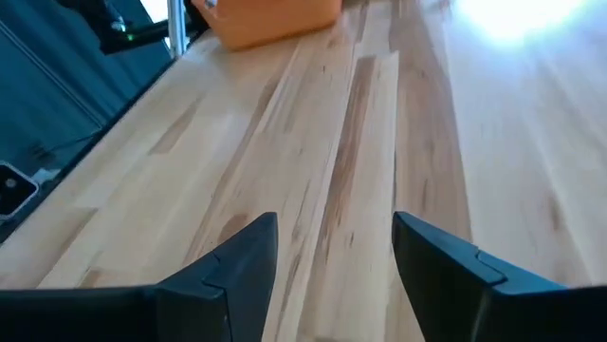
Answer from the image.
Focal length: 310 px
left or right of the jaws: the orange rectangular plastic bin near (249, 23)
Tell me briefly.
Left!
Going 800 mm along the direction the fingers point: short of the orange rectangular plastic bin still? Yes or no?
No.
